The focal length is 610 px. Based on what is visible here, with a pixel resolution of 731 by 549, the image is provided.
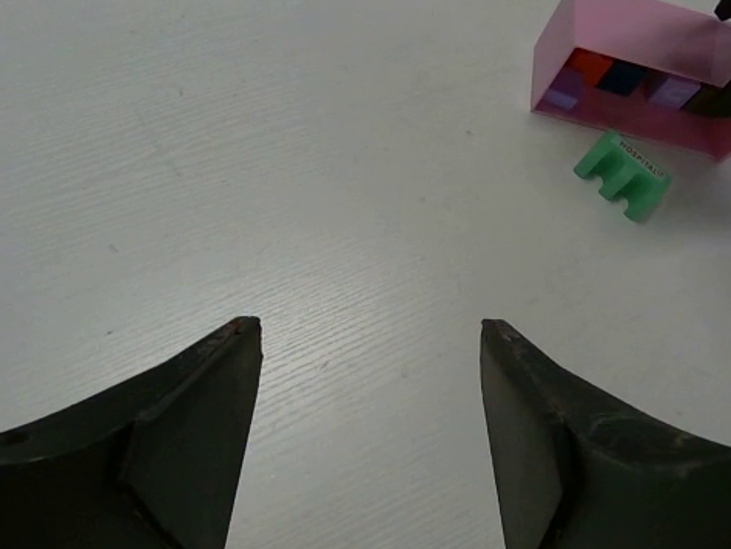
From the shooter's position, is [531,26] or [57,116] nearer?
[57,116]

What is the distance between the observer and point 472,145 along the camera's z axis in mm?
441

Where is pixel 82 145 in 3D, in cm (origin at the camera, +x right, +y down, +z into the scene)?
(-17.9, -8.2, 38.8)

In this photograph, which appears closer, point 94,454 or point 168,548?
point 94,454

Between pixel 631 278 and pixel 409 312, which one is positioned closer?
pixel 409 312

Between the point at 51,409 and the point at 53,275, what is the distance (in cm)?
7.7

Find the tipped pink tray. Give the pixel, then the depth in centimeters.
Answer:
[648,34], 41.2 centimeters

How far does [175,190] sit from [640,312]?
0.325 meters

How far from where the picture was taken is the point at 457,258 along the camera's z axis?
40.6cm

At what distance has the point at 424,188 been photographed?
0.421 metres

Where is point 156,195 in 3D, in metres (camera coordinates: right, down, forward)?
(-0.131, -0.050, 0.384)

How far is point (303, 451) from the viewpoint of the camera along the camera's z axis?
1.131 feet

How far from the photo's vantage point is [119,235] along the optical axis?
371 mm

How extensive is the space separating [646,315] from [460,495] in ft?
0.608

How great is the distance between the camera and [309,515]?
33.4cm

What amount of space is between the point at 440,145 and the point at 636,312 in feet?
0.596

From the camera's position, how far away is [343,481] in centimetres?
34.3

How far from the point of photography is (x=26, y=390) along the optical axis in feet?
1.087
